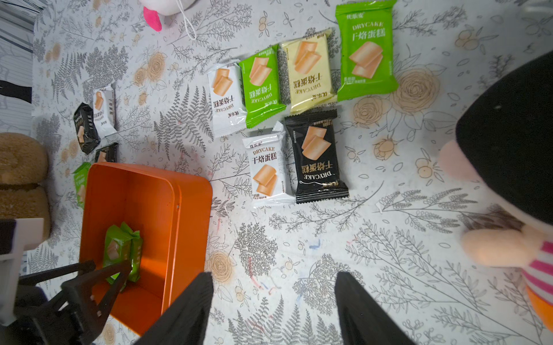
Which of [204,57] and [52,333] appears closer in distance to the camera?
[52,333]

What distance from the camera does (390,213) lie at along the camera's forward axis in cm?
18.4

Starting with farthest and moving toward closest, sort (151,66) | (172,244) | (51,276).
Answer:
(151,66) > (51,276) > (172,244)

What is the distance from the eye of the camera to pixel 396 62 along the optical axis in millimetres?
185

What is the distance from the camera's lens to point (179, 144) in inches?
11.58

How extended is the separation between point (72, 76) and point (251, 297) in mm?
569

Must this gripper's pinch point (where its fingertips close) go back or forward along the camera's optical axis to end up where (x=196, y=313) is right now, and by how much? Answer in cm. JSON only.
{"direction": "back", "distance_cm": 1.8}

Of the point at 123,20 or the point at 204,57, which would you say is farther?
the point at 123,20

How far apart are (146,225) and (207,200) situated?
0.457 feet

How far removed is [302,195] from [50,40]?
2.335 ft

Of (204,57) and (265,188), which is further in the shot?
(204,57)

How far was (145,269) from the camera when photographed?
0.313m

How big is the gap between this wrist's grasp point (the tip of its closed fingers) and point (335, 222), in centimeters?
12.5

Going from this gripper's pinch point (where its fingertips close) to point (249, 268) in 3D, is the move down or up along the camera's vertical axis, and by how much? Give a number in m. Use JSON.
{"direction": "down", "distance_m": 0.061}

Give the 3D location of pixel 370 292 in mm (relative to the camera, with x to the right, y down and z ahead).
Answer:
(94, 110, 189)

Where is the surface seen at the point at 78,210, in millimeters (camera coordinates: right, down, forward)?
(-408, 73, 404)

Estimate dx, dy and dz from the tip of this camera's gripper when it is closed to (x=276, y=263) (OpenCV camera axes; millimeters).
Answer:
(3, 50, 132)

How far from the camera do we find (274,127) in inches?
8.75

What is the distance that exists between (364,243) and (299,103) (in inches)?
5.90

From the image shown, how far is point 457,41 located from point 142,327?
1.455 ft

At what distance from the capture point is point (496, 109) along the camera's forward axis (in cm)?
10.8

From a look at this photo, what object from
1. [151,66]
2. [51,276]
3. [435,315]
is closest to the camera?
[435,315]

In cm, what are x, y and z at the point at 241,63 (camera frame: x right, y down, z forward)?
(-3.9, -12.4, 23.7)

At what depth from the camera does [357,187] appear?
0.196 metres

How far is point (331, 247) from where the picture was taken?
0.670 ft

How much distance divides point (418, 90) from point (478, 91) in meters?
0.042

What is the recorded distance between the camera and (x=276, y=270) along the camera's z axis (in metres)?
0.228
